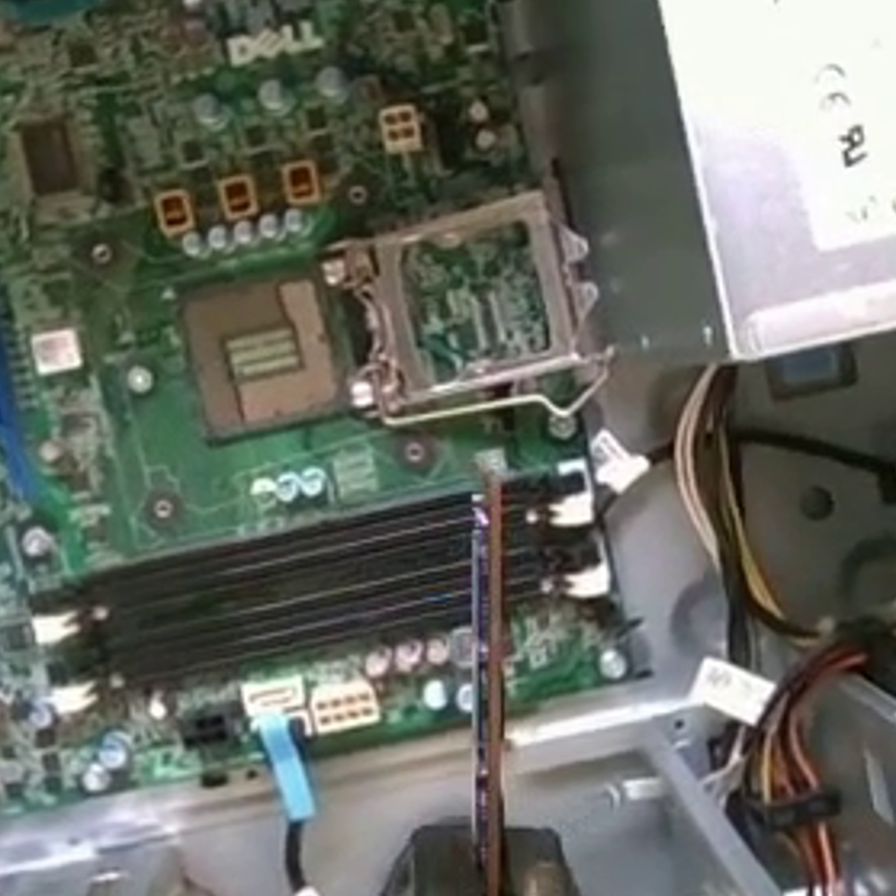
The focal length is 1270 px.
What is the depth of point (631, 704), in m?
0.385
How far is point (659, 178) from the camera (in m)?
0.247
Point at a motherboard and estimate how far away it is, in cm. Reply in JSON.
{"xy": [142, 313], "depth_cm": 36.4}
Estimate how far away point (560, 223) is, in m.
0.335
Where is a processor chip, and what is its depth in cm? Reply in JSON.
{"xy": [261, 361], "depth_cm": 36.4}
